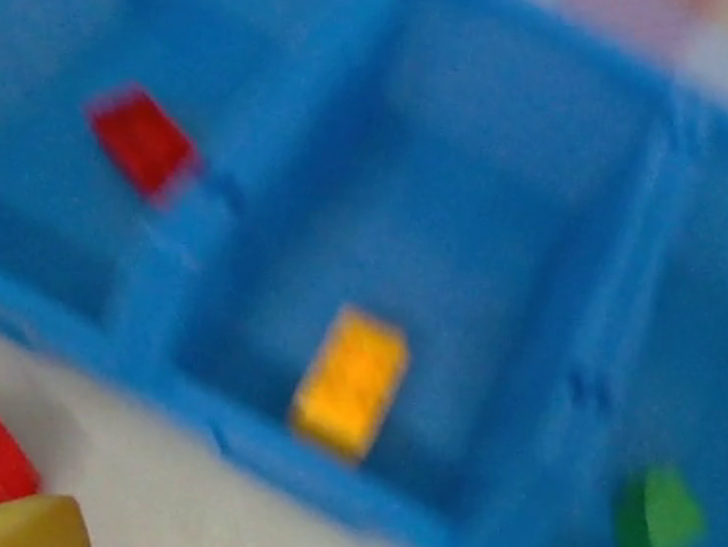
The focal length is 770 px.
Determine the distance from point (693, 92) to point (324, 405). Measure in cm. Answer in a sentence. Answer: Point (693, 92) and point (324, 405) are 21.8 centimetres apart.
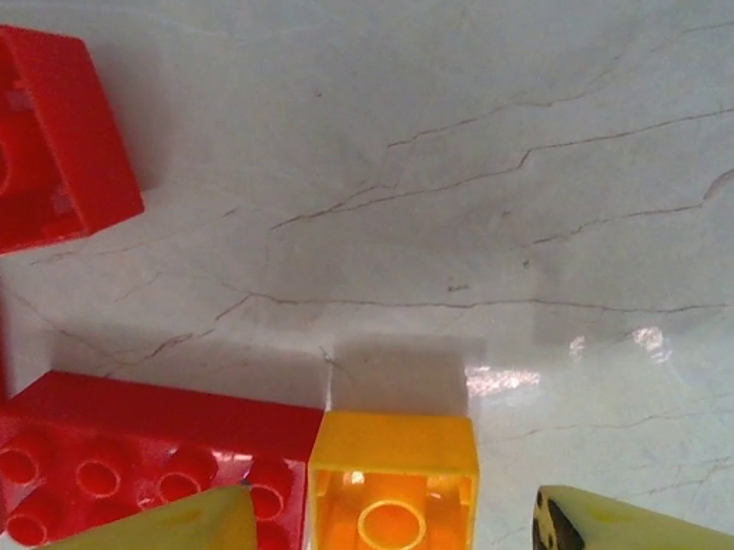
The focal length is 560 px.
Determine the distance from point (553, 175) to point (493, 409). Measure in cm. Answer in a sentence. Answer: Point (553, 175) and point (493, 409) are 5.1 centimetres apart.
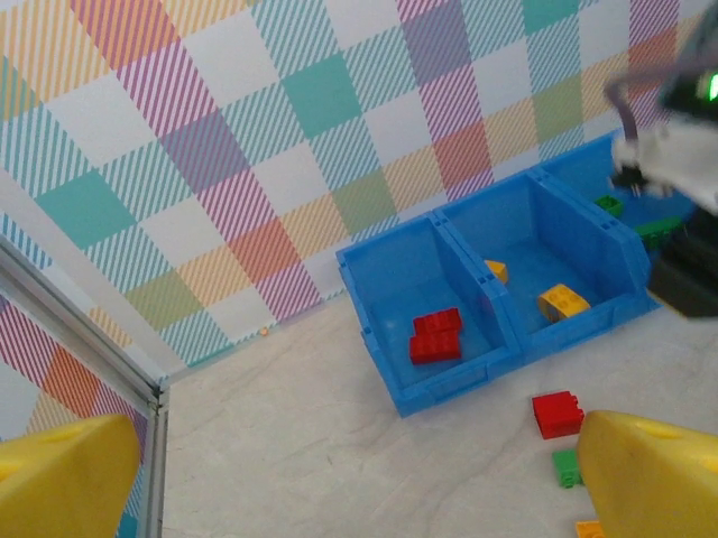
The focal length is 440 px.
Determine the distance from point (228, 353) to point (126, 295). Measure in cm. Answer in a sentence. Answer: Point (228, 353) and point (126, 295) are 18.5 centimetres apart.
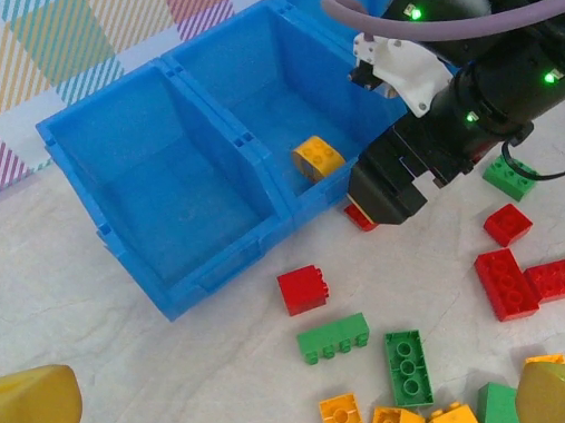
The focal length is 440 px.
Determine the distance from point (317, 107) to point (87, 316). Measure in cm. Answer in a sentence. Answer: Point (317, 107) and point (87, 316) are 36.5 centimetres apart.
